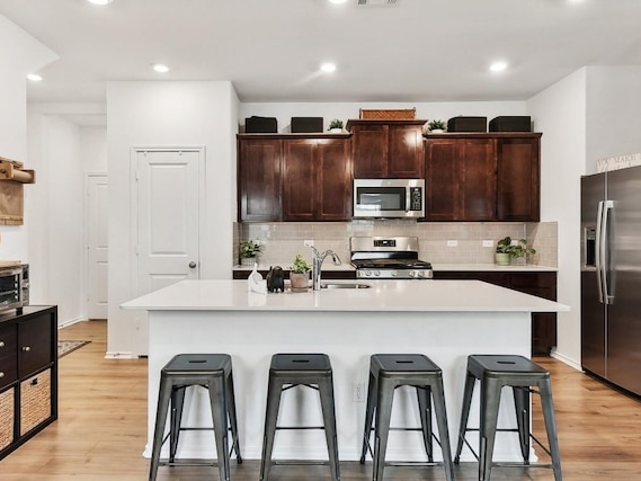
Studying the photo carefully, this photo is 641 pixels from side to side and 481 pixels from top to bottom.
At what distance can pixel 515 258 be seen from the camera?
17.5ft

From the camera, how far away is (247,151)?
5056mm

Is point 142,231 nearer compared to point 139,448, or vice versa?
point 139,448

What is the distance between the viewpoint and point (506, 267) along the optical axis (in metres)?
4.96

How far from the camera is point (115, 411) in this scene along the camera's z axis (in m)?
3.27

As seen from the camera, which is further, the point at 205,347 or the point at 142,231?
the point at 142,231

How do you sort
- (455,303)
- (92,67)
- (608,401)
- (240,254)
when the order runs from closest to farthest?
(455,303) → (608,401) → (92,67) → (240,254)

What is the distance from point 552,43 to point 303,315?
119 inches

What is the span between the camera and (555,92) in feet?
15.7

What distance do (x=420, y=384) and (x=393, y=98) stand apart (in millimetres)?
3817

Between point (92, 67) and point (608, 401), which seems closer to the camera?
point (608, 401)

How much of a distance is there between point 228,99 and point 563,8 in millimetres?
2935

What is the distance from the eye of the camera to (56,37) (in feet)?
11.8

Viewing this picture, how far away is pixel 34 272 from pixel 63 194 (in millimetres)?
1102

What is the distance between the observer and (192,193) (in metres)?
4.64

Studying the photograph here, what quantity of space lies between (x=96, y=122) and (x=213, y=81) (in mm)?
2474

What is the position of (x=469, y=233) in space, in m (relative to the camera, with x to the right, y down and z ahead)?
(1.73, -0.08, 5.46)

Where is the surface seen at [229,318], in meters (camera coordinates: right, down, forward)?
(-0.50, 0.43, 2.59)

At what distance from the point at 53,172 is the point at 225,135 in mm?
2773

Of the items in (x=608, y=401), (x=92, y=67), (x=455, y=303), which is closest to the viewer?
(x=455, y=303)

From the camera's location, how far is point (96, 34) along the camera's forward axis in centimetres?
354

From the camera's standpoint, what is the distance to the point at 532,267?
4.93 meters

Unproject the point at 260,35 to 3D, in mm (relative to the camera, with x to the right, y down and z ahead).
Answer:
(-455, -1562, 3567)
